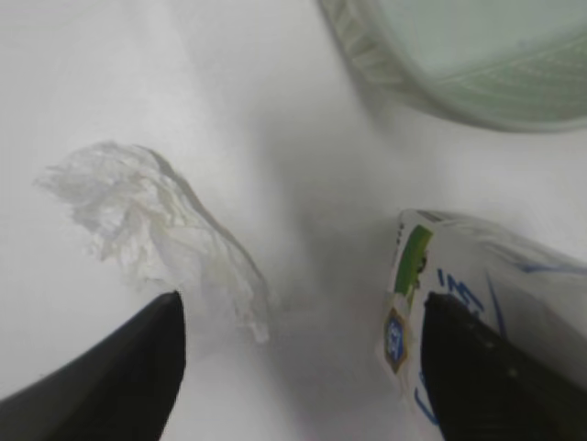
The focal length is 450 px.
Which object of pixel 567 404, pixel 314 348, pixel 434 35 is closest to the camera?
pixel 567 404

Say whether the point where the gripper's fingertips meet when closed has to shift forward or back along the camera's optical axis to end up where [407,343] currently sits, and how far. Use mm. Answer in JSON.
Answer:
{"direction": "forward", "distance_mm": 39}

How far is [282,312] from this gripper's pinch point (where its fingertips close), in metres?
0.07

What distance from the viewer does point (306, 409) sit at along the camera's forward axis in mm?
195

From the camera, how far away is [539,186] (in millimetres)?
183

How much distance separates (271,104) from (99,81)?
63mm

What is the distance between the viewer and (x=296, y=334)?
0.617ft

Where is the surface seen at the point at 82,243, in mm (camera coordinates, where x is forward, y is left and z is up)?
(176, 83, -14)

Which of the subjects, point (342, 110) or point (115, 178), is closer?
point (115, 178)

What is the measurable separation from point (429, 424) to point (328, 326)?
0.06 metres

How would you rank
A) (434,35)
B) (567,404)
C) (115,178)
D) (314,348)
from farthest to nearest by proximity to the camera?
(314,348), (434,35), (115,178), (567,404)

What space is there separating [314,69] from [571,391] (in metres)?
0.13

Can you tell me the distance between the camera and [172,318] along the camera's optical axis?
10.9 centimetres

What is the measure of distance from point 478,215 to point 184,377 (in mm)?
138

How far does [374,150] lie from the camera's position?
6.94 inches

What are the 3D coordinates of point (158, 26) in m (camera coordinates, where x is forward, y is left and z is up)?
(0.164, 0.050, 0.065)

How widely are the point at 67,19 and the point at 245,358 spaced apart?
0.478 feet

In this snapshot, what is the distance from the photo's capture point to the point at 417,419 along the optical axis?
5.87 inches

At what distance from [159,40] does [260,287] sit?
99 millimetres

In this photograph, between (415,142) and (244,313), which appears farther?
(415,142)

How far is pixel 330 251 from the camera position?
18.3 cm

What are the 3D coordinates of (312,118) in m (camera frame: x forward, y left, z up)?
(0.173, -0.006, 0.034)

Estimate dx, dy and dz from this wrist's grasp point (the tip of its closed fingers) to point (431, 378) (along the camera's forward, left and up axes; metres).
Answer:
(-0.008, -0.031, -0.010)

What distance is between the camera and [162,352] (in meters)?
0.10

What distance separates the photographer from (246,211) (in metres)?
0.18

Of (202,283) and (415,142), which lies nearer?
(202,283)

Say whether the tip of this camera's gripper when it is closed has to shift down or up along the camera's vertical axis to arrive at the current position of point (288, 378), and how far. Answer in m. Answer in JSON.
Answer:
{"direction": "down", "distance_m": 0.040}
